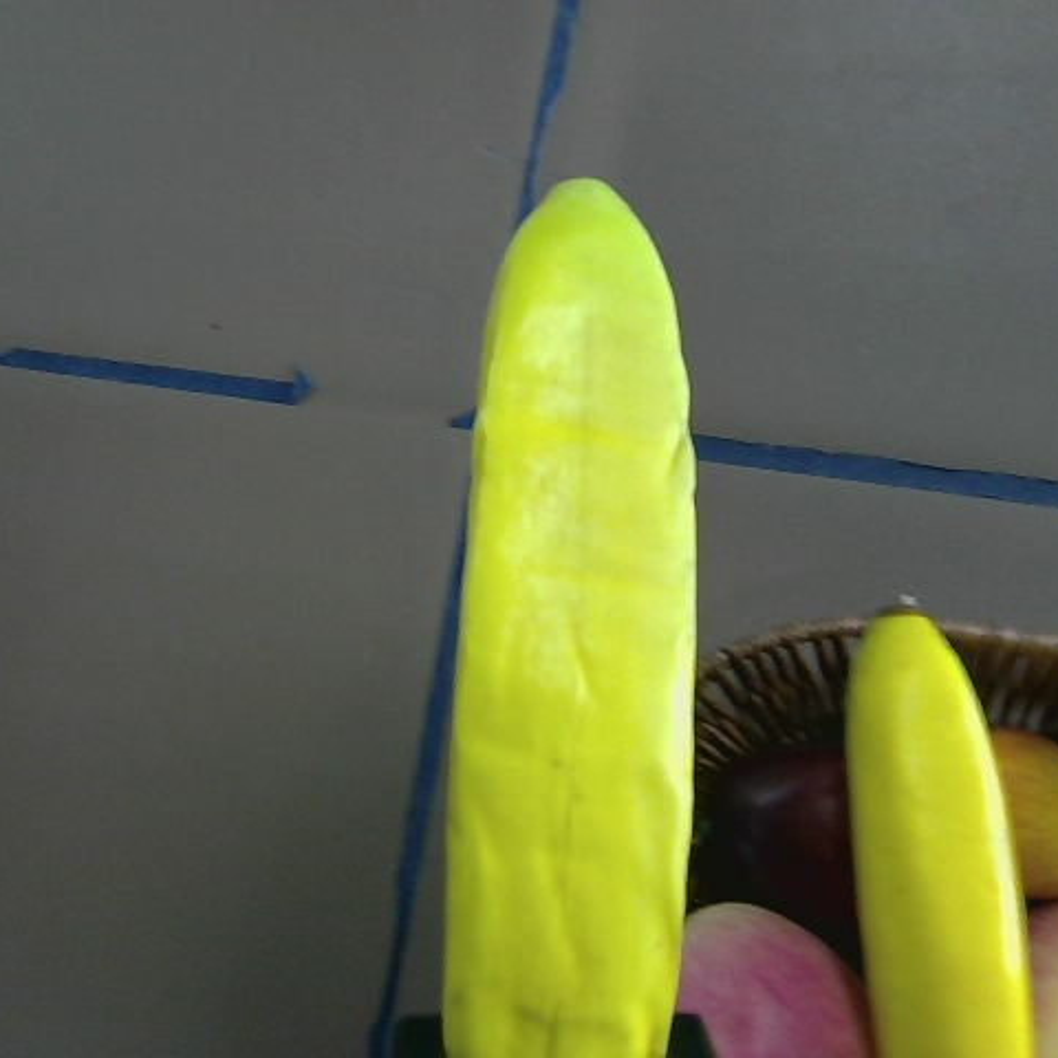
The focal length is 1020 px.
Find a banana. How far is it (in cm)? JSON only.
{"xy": [576, 649], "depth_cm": 12.3}
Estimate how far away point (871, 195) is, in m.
0.401
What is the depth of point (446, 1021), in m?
0.123
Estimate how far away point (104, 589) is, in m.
0.504
